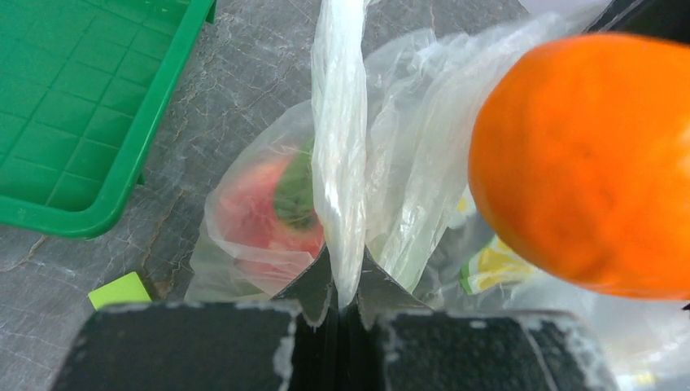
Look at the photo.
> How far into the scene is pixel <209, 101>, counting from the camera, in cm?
27.4cm
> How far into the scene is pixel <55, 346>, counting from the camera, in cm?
19.1cm
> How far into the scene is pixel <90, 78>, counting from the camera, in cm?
23.9cm
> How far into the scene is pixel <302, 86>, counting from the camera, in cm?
31.7cm
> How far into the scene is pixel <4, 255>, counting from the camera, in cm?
19.4cm
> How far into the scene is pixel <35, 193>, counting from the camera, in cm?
20.6cm
